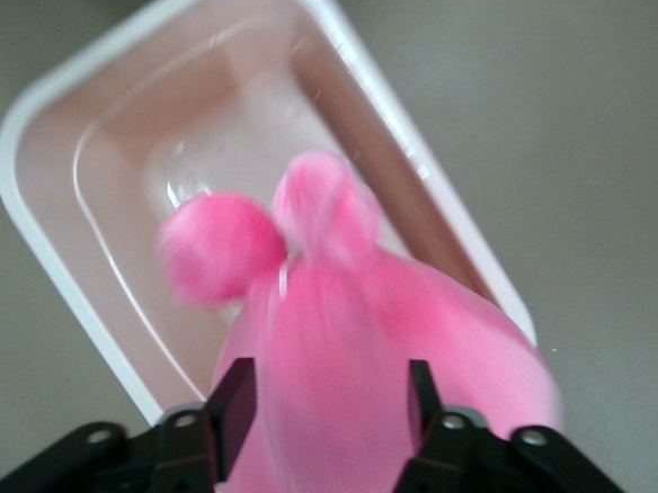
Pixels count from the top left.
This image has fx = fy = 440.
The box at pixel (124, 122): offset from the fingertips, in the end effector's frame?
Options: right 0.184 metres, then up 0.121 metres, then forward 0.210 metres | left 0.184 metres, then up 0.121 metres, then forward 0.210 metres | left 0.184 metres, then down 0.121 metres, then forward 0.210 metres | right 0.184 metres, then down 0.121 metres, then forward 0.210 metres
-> left 0.184 metres, then up 0.121 metres, then forward 0.210 metres
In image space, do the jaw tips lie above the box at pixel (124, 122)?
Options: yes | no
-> no
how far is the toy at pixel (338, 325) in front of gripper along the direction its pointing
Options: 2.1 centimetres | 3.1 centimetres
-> 3.1 centimetres
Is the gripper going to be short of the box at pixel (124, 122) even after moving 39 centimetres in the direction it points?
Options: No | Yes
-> No
